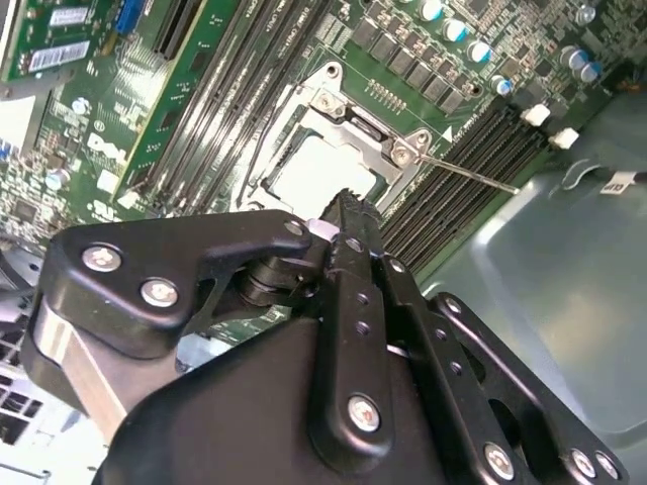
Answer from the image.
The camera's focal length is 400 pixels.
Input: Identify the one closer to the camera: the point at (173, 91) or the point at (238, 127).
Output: The point at (173, 91)
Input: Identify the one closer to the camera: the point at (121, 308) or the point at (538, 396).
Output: The point at (121, 308)
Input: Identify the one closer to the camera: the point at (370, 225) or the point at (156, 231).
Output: The point at (156, 231)
